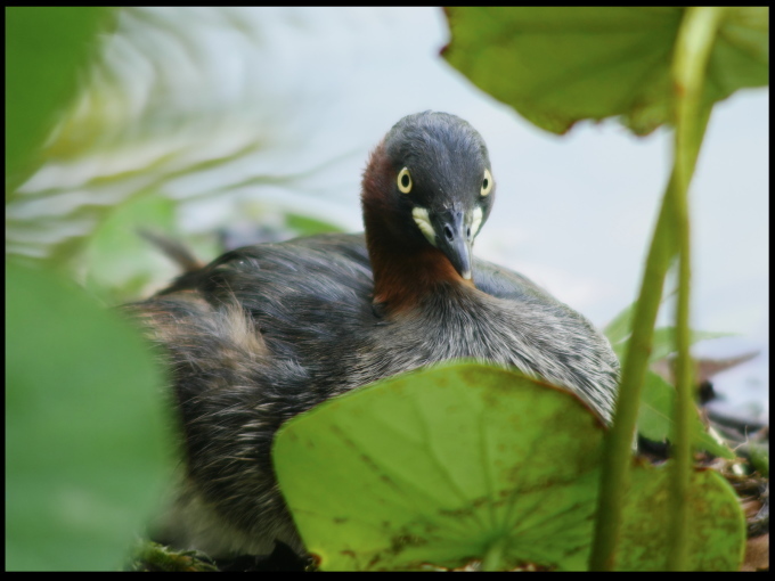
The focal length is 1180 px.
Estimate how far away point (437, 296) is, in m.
0.408
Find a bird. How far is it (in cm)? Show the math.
Location: (350, 327)
Opposite edges: (162, 525), (494, 197)
Span in the image = √((494 - 162)² + (525 - 197)²) = 467 px
Physical span ≈ 15.9 cm
Distance = focal length · physical span / span in the image = 1180 · 15.9 / 467 = 40.2 cm
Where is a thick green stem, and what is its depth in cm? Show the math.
Location: (686, 153)
Opposite edges: (677, 567), (695, 11)
Span in the image = √((695 - 677)² + (567 - 11)²) = 556 px
Physical span ≈ 12.2 cm
Distance = focal length · physical span / span in the image = 1180 · 12.2 / 556 = 25.9 cm
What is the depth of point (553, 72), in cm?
31.1
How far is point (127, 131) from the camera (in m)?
0.451
